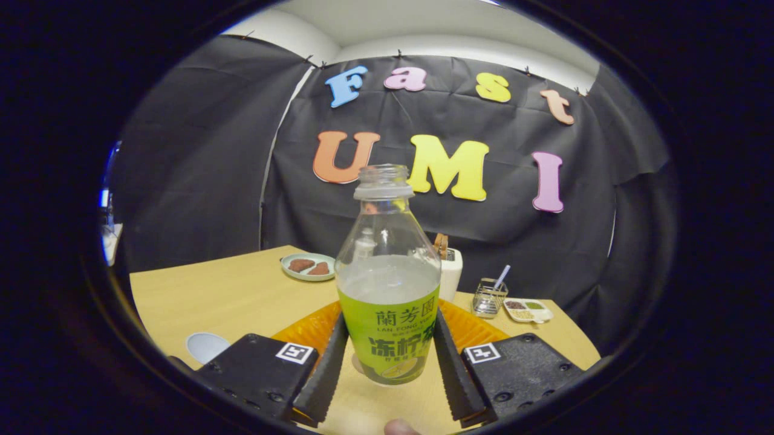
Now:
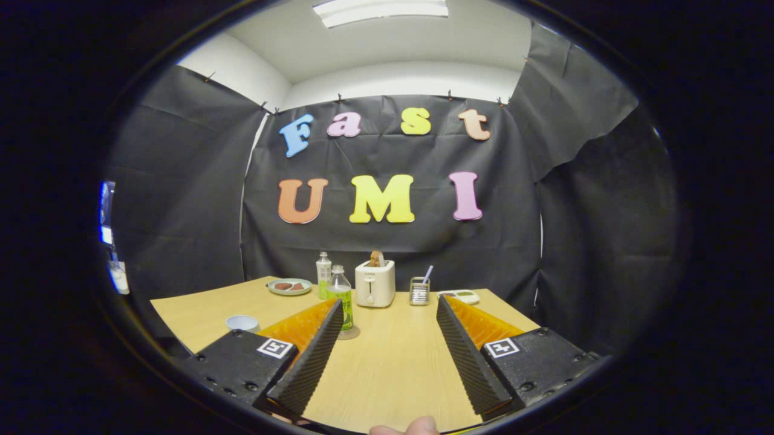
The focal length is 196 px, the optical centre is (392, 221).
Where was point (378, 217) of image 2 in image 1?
[441, 188]
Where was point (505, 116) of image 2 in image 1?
[586, 108]
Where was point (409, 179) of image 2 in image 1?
[483, 148]
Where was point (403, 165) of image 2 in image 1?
[476, 131]
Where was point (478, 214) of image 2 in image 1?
[559, 207]
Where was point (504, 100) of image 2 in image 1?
[582, 91]
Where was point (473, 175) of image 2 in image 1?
[558, 160]
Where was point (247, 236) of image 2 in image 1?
[271, 194]
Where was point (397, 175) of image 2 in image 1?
[469, 141]
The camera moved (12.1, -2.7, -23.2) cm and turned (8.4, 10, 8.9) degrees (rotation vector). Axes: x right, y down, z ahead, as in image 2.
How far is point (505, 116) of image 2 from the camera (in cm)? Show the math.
In image 1: (586, 108)
Lens distortion: too large to triangulate
Depth by eye ≈ 94.5 cm
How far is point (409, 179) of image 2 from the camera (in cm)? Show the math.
In image 1: (483, 148)
Lens distortion: too large to triangulate
Depth by eye ≈ 100.8 cm
